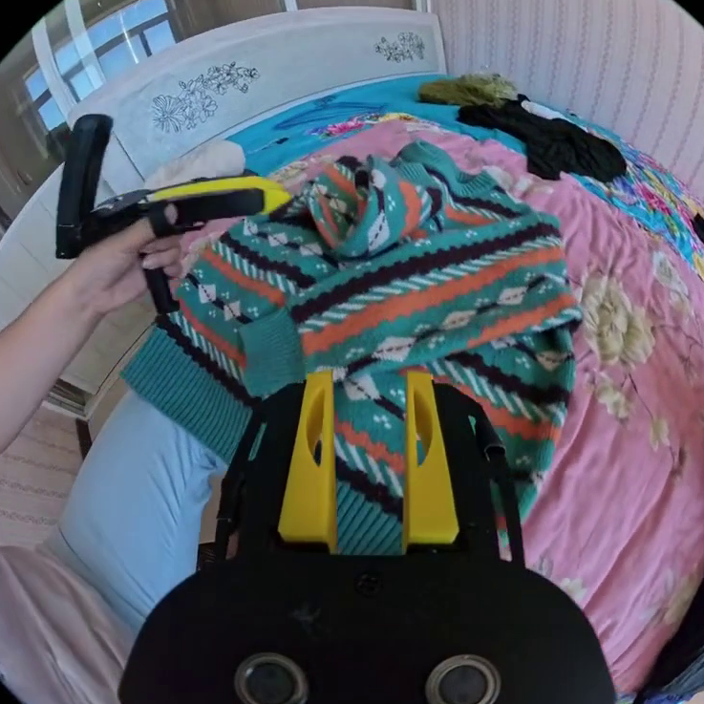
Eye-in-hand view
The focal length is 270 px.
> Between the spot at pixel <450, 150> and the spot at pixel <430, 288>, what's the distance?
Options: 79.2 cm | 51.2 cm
51.2 cm
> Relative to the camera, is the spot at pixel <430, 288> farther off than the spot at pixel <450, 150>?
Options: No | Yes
No
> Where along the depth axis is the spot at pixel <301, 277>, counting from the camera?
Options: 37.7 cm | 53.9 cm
37.7 cm
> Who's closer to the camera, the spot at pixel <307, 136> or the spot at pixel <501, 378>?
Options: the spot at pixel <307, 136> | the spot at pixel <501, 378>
the spot at pixel <501, 378>
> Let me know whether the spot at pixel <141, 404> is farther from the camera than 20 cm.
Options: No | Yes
Yes
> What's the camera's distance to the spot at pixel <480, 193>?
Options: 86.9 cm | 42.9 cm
42.9 cm
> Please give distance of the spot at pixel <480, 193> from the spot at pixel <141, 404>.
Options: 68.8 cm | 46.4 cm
68.8 cm
